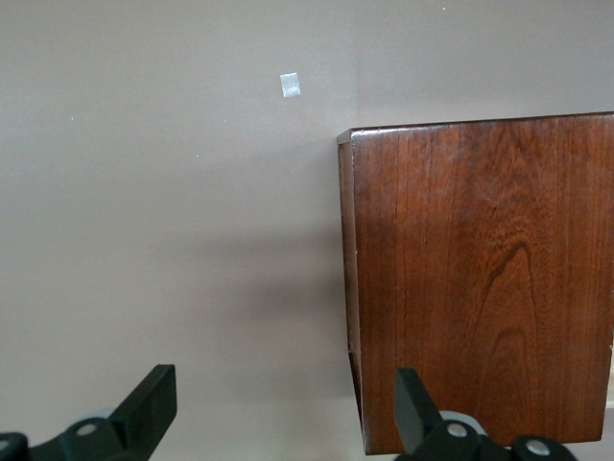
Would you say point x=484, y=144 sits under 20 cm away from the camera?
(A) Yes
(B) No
(B) No
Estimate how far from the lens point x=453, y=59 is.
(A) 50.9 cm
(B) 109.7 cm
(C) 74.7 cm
(A) 50.9 cm
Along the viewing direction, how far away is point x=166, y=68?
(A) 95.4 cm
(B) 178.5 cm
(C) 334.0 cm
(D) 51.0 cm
(D) 51.0 cm
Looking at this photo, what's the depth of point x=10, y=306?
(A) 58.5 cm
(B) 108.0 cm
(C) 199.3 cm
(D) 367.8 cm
(A) 58.5 cm
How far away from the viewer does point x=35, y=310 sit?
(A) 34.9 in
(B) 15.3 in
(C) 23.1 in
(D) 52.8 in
(C) 23.1 in
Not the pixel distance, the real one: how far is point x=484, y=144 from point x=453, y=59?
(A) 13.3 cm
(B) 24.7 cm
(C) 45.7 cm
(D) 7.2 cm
(B) 24.7 cm
